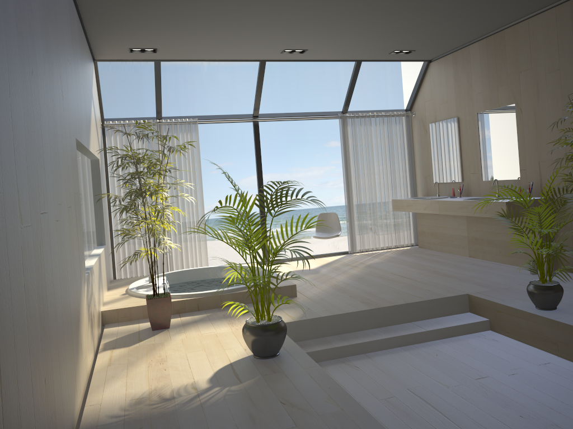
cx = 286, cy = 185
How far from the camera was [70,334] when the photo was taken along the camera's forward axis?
257 centimetres

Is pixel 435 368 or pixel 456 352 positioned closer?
pixel 435 368

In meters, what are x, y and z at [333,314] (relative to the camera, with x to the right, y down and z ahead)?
(0.39, 1.10, 4.19)

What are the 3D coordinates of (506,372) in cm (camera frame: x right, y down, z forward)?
(150, 128, 338)

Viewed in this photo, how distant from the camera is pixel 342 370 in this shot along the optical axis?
143 inches

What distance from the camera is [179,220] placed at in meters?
6.63

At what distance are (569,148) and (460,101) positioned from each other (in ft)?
6.00

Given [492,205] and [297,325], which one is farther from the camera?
[492,205]

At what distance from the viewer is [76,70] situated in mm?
3819

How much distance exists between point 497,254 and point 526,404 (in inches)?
127

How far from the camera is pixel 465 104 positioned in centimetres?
647

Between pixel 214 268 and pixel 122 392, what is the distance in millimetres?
3336

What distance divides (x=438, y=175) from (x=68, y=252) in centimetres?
560

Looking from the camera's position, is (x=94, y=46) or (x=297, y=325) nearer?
(x=297, y=325)

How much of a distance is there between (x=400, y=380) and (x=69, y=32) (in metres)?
3.38

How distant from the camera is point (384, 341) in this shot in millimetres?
3985

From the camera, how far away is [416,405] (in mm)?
2996

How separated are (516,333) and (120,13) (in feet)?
14.1

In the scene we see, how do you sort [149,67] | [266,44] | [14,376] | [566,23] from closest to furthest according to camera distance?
[14,376] < [566,23] < [266,44] < [149,67]

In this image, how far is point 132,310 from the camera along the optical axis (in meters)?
4.46

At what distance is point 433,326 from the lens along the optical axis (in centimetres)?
420

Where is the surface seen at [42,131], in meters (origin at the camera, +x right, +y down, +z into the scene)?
(-1.08, -0.24, 2.19)

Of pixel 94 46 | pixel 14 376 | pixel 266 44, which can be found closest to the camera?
pixel 14 376
